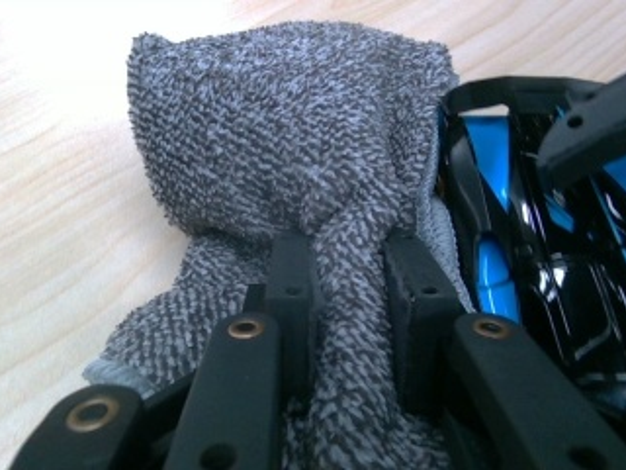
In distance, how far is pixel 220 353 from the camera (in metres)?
0.06

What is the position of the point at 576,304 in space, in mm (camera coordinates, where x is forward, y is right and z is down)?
(94, 58, 15)

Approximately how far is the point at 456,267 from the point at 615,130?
0.144 feet

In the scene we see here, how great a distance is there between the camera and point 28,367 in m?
0.11

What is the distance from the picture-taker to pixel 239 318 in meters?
0.07

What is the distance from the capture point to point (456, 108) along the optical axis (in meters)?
0.12

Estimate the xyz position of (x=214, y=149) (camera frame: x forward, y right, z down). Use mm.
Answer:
(88, -21, -18)

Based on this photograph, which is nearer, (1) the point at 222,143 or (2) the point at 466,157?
(1) the point at 222,143

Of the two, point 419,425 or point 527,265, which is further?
point 527,265

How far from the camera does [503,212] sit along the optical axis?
110mm

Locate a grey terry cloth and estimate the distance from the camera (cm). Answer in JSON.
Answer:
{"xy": [300, 147], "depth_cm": 8.5}

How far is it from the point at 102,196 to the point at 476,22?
177mm

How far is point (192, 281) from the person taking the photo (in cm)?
9.4

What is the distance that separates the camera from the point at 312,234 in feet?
0.28

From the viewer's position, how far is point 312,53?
94mm

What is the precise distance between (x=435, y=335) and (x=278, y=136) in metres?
0.05

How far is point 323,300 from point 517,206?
6.4 cm
